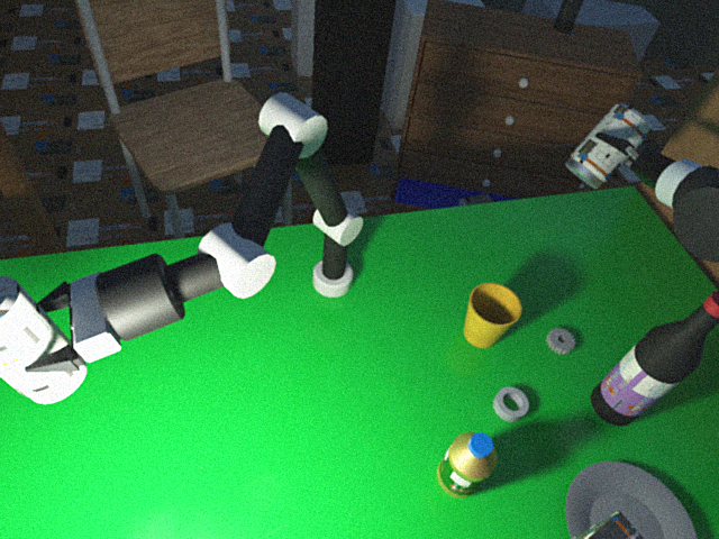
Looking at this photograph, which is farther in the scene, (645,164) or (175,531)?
(645,164)

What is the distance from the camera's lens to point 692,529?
0.774m

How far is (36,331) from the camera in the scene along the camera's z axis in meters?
0.506

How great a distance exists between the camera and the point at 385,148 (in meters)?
2.408

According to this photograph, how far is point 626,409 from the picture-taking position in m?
0.841

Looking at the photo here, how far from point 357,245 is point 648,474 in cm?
62.4

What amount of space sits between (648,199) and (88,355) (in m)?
1.240

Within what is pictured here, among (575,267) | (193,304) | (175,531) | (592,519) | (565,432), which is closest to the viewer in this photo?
(175,531)

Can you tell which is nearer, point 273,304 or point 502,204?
point 273,304

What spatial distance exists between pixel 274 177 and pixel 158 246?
52.0cm

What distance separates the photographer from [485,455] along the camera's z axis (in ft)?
2.295

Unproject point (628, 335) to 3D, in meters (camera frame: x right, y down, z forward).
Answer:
(0.498, 0.122, 1.002)

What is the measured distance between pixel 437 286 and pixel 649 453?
17.33 inches

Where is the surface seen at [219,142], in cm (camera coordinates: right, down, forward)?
(-41.9, -38.2, 162.1)

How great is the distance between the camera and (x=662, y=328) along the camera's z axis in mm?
755

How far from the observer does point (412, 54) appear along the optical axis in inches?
87.09

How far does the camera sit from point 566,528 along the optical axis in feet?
2.542
